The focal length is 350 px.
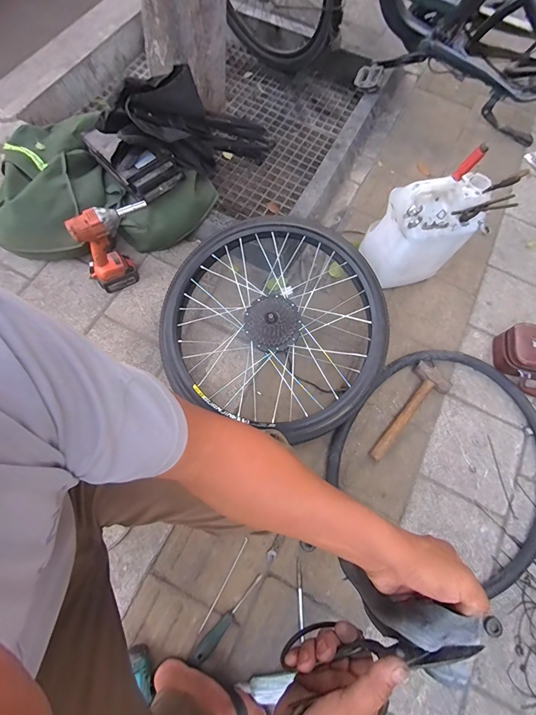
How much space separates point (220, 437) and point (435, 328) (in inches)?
35.79

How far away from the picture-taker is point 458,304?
3.562ft

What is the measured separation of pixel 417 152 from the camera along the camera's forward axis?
129.5 cm

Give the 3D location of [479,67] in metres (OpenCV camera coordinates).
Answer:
(0.761, -1.044, 1.249)

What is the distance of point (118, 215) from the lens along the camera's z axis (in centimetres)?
89.4

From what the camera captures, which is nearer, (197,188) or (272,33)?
(197,188)

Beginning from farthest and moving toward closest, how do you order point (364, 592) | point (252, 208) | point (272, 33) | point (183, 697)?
point (272, 33), point (252, 208), point (183, 697), point (364, 592)

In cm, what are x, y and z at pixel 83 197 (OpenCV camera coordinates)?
(-53.8, -46.4, 100.9)

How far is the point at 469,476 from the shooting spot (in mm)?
914

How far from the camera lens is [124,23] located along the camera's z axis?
54.10 inches

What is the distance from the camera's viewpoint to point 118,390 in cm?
25.2

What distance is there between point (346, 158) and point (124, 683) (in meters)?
1.449

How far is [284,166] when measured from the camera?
1.321 m

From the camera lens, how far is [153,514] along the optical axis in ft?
1.507

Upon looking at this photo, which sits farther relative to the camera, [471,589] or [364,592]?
[364,592]

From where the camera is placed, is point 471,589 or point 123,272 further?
point 123,272

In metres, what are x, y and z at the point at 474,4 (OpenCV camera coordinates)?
(0.640, -1.093, 1.075)

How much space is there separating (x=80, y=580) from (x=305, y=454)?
1.851 ft

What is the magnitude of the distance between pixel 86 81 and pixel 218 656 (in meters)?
1.908

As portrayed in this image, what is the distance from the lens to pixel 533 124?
1.407 m

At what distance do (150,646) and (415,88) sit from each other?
6.684ft

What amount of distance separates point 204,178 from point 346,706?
3.856ft

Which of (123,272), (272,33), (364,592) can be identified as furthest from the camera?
(272,33)
